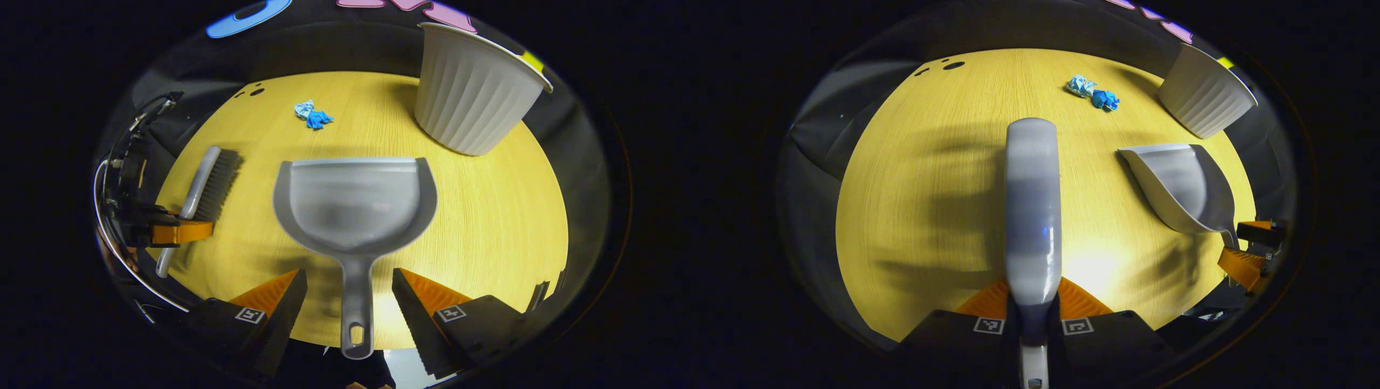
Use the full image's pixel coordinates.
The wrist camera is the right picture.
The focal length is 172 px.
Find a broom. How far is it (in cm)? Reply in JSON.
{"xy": [1033, 211], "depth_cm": 11.2}
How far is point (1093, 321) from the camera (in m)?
0.06
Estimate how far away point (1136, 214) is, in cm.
19.0
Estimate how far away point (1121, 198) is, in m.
0.19
